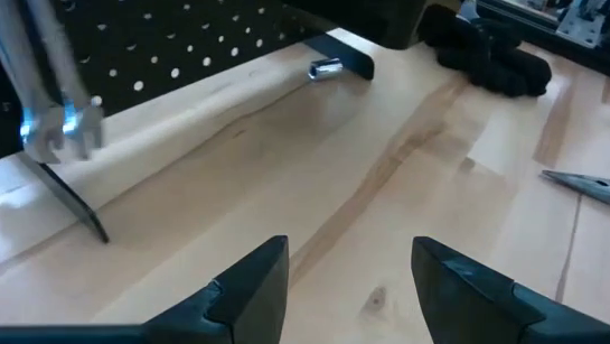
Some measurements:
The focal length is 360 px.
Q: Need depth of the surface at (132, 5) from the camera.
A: 19.2 cm
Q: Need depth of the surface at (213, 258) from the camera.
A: 18.2 cm
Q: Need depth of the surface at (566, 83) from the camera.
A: 41.2 cm
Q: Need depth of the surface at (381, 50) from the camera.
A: 38.9 cm
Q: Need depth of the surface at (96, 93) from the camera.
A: 19.8 cm
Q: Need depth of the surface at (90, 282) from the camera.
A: 16.4 cm
